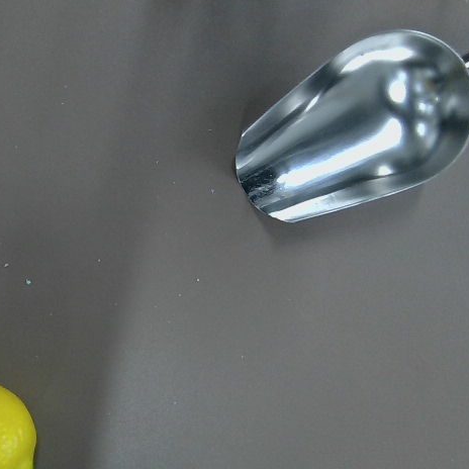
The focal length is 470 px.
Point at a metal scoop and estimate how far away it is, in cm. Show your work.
Location: (359, 124)
Edge pixels: (345, 49), (388, 195)
Size in pixels = sqrt((388 - 345)**2 + (195 - 49)**2) = 152 px
Physical size ~ 9.7 cm
Distance = focal length * physical size / size in pixels = 470 * 9.7 / 152 = 30.0 cm
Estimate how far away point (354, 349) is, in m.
0.33
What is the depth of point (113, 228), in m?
0.33
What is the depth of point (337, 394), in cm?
32.8
